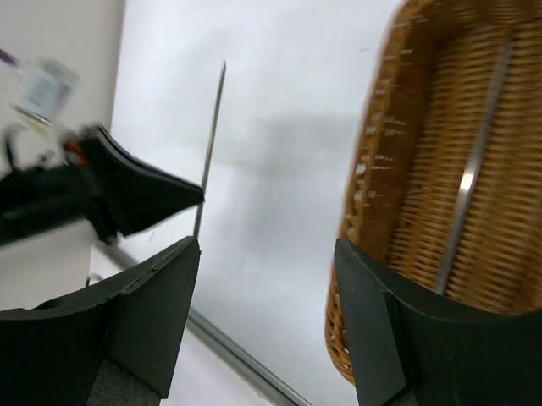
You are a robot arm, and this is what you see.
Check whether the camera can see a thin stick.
yep
